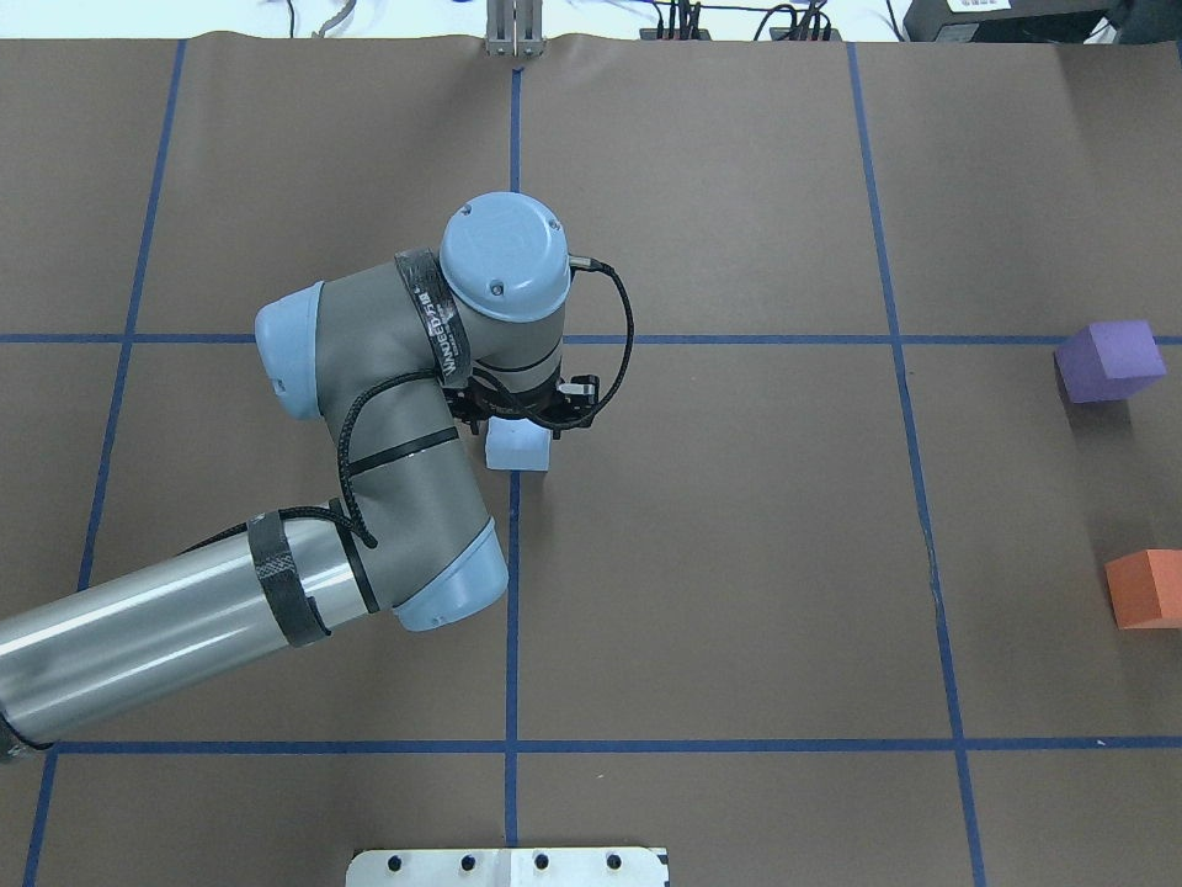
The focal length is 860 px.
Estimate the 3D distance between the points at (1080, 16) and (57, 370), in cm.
132.4
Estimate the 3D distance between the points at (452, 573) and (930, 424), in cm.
57.8
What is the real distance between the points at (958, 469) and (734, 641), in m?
0.29
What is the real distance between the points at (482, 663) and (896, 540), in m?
0.41
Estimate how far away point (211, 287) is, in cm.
91.9
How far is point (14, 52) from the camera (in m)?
1.03
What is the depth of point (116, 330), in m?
0.90
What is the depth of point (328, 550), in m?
0.50
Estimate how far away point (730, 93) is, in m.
1.02
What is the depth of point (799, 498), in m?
0.84
